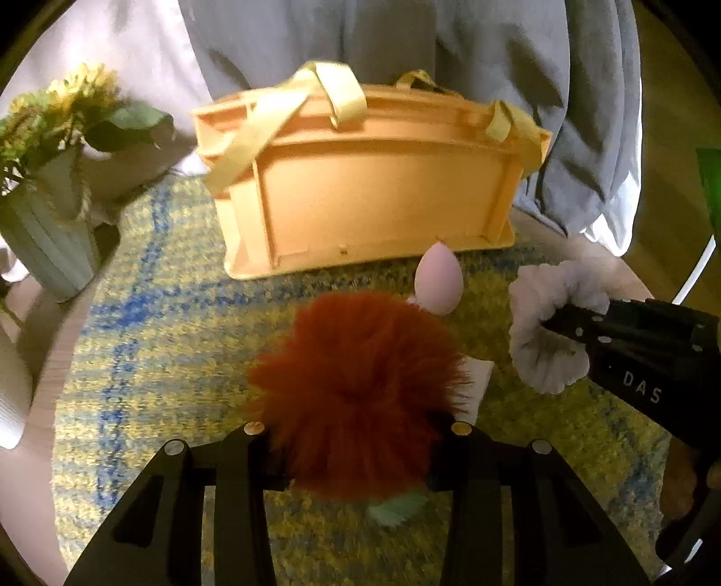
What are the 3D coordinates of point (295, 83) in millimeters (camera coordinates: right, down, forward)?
(-35, -125, 115)

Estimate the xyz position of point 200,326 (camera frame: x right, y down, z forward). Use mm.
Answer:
(-116, 14, 181)

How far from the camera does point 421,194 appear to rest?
205mm

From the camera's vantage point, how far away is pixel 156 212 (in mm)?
265

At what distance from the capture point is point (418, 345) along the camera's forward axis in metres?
0.09

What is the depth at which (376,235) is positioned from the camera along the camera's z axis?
8.92 inches

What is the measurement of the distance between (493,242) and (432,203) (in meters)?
0.09

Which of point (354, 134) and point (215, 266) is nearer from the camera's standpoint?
point (354, 134)

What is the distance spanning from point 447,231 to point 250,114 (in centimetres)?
19.4

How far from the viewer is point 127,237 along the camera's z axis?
26.0 centimetres

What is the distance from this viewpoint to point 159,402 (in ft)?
0.45

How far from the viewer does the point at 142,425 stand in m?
0.12

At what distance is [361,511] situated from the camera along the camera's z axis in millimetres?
110

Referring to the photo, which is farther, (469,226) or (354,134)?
(469,226)

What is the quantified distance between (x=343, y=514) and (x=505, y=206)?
0.905 feet

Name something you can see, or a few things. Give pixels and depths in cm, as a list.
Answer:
- fluffy rust-red pom-pom (355, 388): 7.1 cm
- pale green tuft (397, 511): 8.2 cm

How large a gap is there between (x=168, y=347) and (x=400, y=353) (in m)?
0.17

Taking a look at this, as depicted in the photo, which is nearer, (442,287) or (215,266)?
(442,287)
